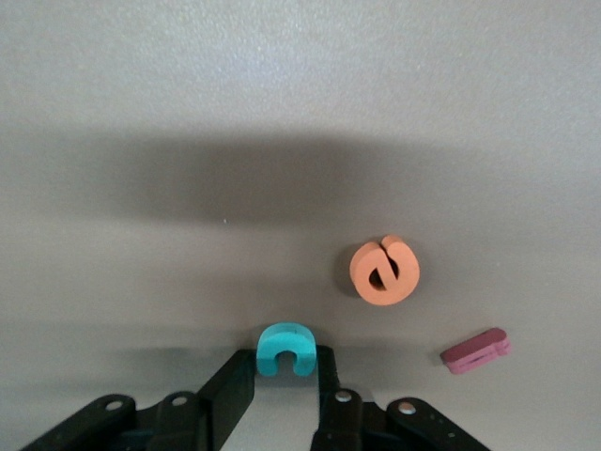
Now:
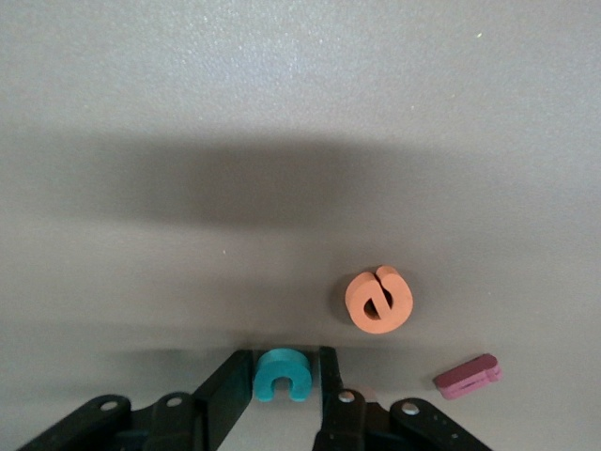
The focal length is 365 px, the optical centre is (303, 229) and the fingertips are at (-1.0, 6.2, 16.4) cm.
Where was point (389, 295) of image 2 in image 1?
[394, 265]
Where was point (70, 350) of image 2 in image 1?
[74, 347]
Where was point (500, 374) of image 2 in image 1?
[509, 347]
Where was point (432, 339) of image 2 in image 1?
[439, 312]
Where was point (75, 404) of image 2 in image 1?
[80, 403]
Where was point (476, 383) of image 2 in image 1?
[484, 357]
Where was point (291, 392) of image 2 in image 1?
[295, 367]
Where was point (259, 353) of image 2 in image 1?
[262, 331]
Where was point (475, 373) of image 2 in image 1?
[483, 347]
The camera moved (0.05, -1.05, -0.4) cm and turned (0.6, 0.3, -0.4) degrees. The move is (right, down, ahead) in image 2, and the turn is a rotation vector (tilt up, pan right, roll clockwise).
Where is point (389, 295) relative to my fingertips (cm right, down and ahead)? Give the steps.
Match in image 1: (394, 265)
Lens distortion: small
Without the rotation = (394, 265) rotated by (-0.6, -0.3, 0.4) degrees = (392, 269)
Disparity in y = 269 - 295 = -26 px
Pixels from centre = 269 - 229 = 40 px
Depth = (focal length · move down - pixels from centre · move ahead) / disparity = (365 · (-1.05) - 40 · (-0.4)) / (-26) = (-383.25 - (-16)) / (-26) = -367.25 / (-26) = 14.1 cm
Right of the camera = (x - centre x) · depth / focal length = (389 - 303) · 14.1 / 365 = 3.3 cm
Down from the camera = (y - centre y) · depth / focal length = (295 - 229) · 14.1 / 365 = 2.5 cm
From the fingertips = (right, down, depth) - fingertips = (3.3, 2.5, 14.1) - (-1.0, 6.2, 16.4) = (4.3, -3.7, -2.3) cm
Is that point where the fingertips would close? no
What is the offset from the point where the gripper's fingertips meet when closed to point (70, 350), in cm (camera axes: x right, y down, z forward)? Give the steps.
Match in image 1: (74, 347)
Lens distortion: small
Without the rotation = (74, 347) rotated by (-0.6, -0.3, 0.4) degrees = (70, 350)
Disparity in x = 70 - 70 = 0 px, too small to triangulate
Depth by eye ≈ 14.4 cm
Right of the camera = (x - centre x) · depth / focal length = (70 - 303) · 14.4 / 365 = -9.2 cm
Down from the camera = (y - centre y) · depth / focal length = (350 - 229) · 14.4 / 365 = 4.8 cm
From the fingertips = (right, down, depth) - fingertips = (-9.2, 4.8, 14.4) - (-1.0, 6.2, 16.4) = (-8.2, -1.4, -2.0) cm
Is that point where the fingertips would close? no
